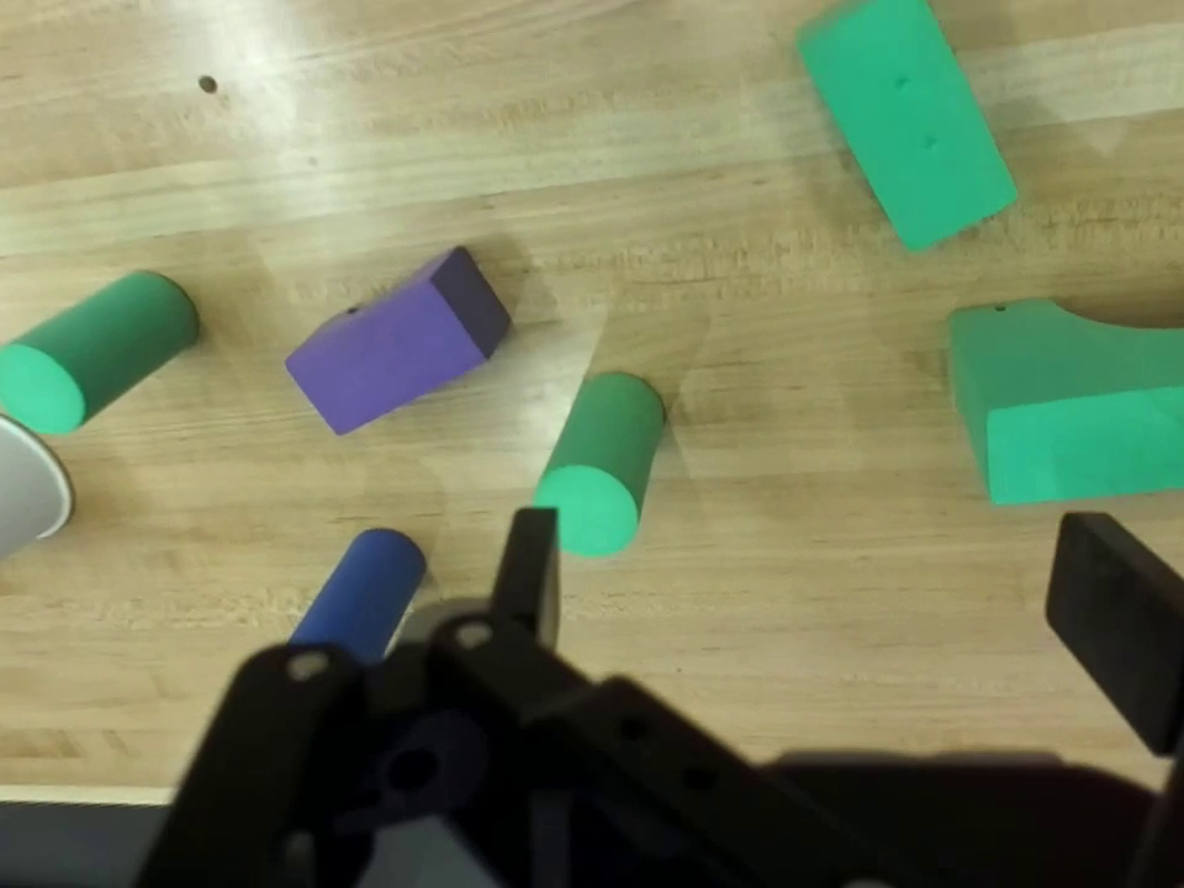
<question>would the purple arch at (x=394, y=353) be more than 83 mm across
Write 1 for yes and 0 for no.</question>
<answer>0</answer>
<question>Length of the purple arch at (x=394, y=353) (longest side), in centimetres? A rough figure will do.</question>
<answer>8</answer>
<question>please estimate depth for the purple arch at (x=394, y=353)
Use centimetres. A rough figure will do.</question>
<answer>34</answer>
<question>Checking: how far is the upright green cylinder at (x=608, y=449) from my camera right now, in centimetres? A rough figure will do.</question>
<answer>33</answer>
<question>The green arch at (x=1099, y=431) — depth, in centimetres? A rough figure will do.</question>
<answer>27</answer>
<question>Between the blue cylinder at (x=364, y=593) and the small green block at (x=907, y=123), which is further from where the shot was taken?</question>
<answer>blue cylinder</answer>
